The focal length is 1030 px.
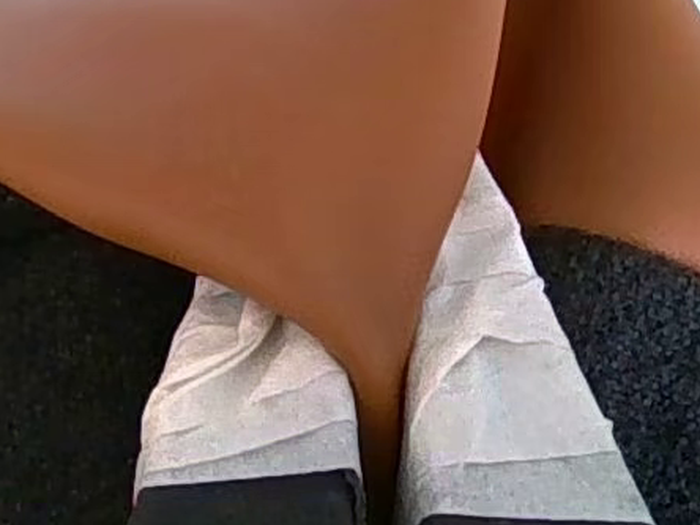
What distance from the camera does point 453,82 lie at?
117 mm

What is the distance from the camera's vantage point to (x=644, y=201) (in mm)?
134

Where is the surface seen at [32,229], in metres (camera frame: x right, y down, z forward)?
(-0.039, -0.004, 0.122)

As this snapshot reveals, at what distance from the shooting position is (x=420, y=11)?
0.390 feet

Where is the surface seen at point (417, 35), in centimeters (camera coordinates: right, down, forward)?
(0.7, -2.6, 11.7)

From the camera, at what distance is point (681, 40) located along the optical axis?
13.4 centimetres

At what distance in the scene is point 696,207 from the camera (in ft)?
0.434

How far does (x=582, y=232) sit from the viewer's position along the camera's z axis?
13.7cm

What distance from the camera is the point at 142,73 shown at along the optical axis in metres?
0.115

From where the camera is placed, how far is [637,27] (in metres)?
0.133

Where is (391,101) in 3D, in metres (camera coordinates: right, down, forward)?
(0.004, -0.018, 0.115)

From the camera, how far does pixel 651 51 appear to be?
0.133 m
